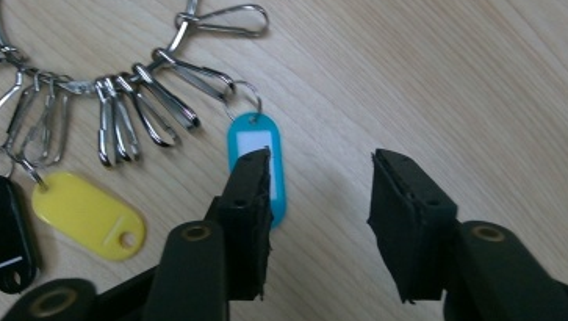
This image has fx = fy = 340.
How far is the blue key tag at 255,126 from where the picture was taken, in centimetres? -> 14.0
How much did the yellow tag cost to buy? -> Can't tell from the photo.
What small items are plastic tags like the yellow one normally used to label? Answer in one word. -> Keys
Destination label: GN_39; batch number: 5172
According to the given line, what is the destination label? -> GN_39
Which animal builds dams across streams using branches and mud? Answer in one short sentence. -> Beavers build dams across streams.
Are the camera and point 102,177 less than 20 centimetres apart? -> yep
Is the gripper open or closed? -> It is open.
What's the depth of point 490,7 in this frame, in centimetres? -> 14.7
What is the depth value of the wooden table at 471,61, in centimetres? -> 14.5
